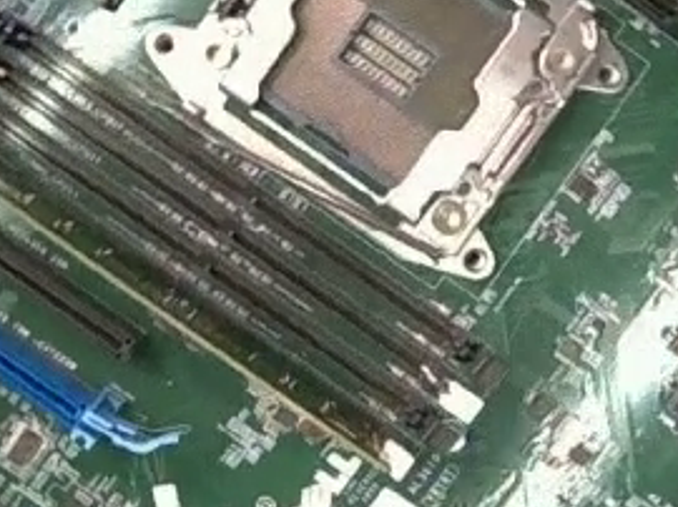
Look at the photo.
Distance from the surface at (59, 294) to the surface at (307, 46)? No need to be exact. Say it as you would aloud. Nine centimetres
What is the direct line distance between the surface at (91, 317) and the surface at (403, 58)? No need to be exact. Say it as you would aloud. Ten centimetres
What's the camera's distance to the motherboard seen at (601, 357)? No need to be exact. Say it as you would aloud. Twenty-five centimetres
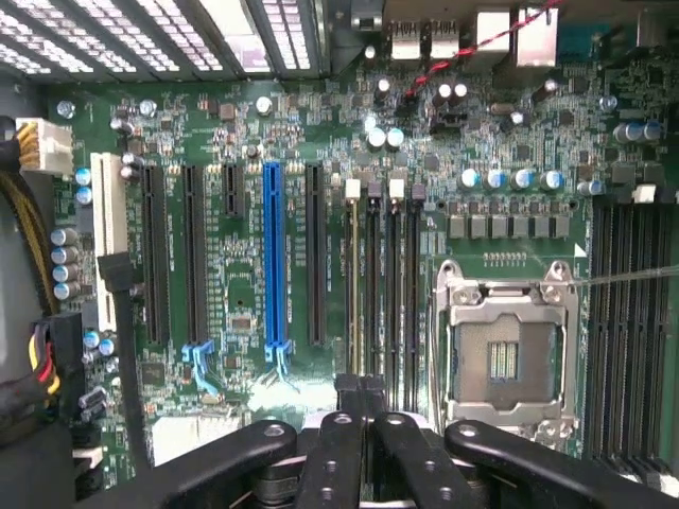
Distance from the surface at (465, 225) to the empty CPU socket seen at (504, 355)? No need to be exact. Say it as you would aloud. Seven centimetres
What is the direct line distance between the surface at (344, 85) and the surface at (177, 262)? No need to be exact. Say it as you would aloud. Twelve centimetres
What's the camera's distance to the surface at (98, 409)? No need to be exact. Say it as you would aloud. Twenty-two centimetres
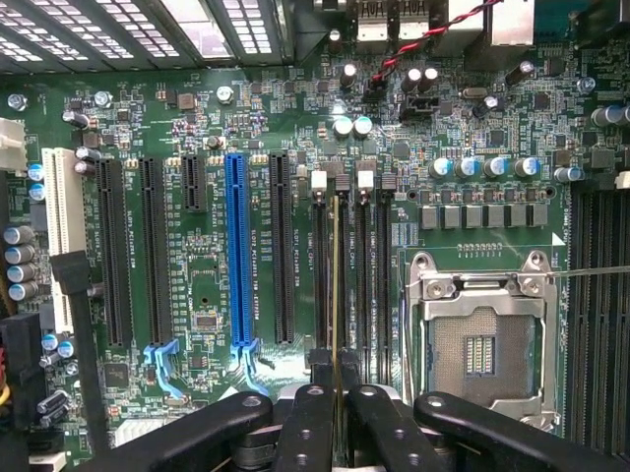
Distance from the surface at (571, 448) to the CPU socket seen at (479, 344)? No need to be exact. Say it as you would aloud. Eleven centimetres
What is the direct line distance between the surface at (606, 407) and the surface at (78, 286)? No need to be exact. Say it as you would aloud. Twenty-six centimetres
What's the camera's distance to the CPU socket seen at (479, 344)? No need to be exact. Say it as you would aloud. Nineteen centimetres
